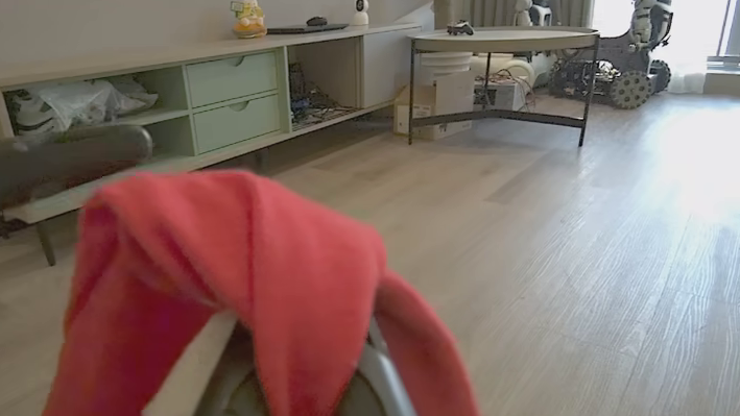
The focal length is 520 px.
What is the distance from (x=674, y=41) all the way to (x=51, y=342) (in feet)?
11.60

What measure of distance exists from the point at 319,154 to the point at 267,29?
0.58 meters

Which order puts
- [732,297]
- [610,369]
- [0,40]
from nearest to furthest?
[610,369], [732,297], [0,40]

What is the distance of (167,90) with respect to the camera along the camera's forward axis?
1.62m

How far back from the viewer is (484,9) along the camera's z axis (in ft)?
11.50

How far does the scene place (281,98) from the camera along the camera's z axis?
6.192 ft

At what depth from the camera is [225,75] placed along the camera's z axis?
1.68 m

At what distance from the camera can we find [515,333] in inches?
41.67

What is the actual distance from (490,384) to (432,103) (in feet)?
5.27

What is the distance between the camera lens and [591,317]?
1.11m

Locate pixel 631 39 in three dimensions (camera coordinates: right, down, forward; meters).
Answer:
(1.372, -0.899, 2.890)

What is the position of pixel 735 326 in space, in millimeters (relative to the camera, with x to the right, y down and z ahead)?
(692, 226, 1091)

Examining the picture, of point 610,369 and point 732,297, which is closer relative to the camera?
point 610,369

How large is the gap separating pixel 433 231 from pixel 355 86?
99.5 centimetres

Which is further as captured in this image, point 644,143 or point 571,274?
point 644,143

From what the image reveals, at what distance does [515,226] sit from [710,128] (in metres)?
1.50

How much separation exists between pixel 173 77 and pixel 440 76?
3.932 ft

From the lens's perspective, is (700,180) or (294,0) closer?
(700,180)

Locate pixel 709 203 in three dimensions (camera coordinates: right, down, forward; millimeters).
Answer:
(988, -16, 1656)

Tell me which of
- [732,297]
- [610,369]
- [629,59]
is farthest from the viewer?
[629,59]

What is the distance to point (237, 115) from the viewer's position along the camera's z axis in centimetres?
175.2

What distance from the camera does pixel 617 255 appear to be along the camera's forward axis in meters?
1.36

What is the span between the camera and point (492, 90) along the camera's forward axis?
2.75 metres
